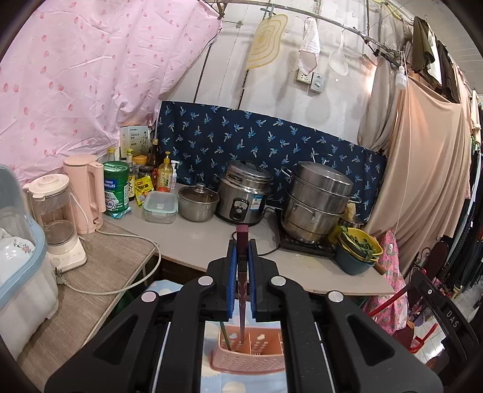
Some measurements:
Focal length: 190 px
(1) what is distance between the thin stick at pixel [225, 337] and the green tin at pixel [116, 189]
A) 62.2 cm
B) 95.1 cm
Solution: A
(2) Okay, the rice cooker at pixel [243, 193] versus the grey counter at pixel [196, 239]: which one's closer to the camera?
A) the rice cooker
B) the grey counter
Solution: B
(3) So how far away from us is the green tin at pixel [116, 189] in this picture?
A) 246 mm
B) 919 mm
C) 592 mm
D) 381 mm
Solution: C
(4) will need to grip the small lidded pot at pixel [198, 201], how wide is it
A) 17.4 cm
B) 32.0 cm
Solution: A
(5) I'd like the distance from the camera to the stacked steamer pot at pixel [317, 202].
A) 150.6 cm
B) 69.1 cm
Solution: B
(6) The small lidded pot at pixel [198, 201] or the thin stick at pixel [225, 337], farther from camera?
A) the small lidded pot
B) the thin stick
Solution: A
